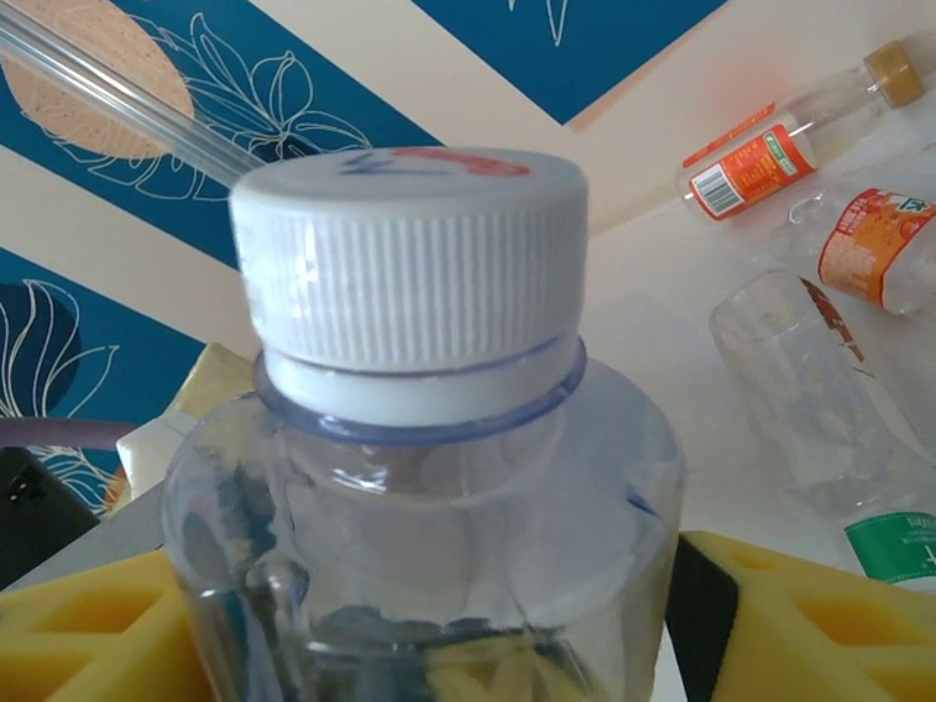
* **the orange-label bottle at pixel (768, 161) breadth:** 0.044 metres
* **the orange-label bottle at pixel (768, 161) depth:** 0.411 metres
